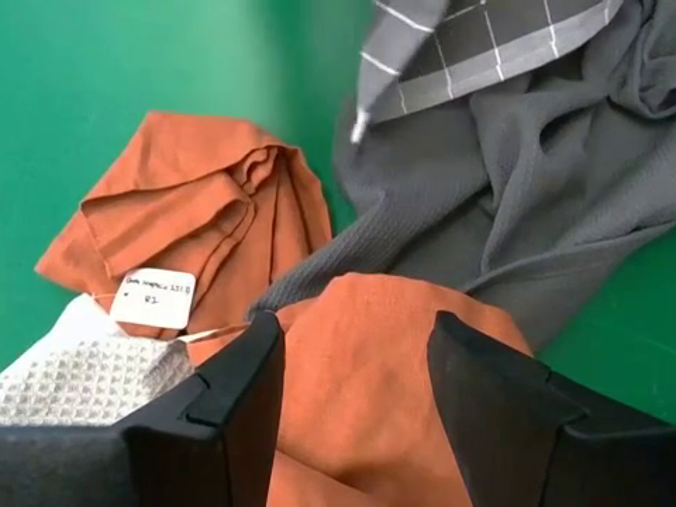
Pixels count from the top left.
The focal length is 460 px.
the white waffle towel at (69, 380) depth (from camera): 25.3 cm
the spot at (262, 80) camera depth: 36.0 cm
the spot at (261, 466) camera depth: 7.8 cm
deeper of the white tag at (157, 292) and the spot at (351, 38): the spot at (351, 38)
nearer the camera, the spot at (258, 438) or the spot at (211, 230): the spot at (258, 438)
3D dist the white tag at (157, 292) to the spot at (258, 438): 22.8 cm
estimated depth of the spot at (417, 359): 18.6 cm
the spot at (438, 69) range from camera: 32.0 cm
